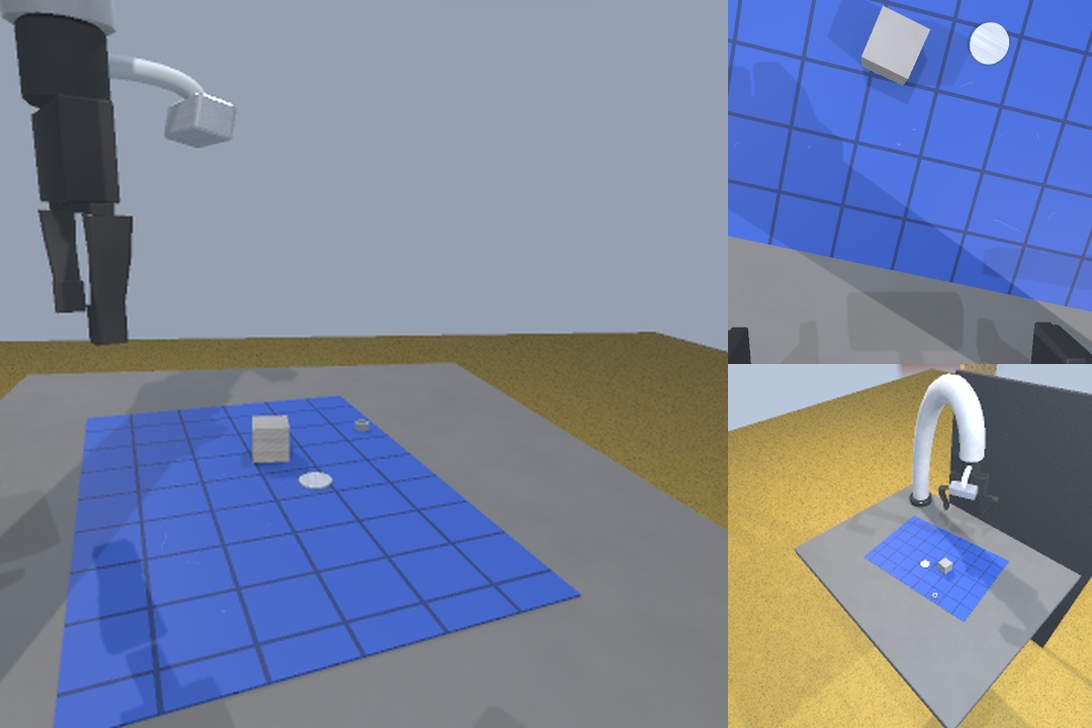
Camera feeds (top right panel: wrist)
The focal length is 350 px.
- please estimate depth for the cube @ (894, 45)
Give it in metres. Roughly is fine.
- That's 0.21 m.
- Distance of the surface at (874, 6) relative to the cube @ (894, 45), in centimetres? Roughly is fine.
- Estimated: 4 cm.
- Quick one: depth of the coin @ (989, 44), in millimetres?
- Roughly 240 mm.
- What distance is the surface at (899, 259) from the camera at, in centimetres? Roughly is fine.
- I'd say 26 cm.
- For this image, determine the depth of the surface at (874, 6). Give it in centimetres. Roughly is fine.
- It's about 23 cm away.
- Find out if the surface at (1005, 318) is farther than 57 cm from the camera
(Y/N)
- N.
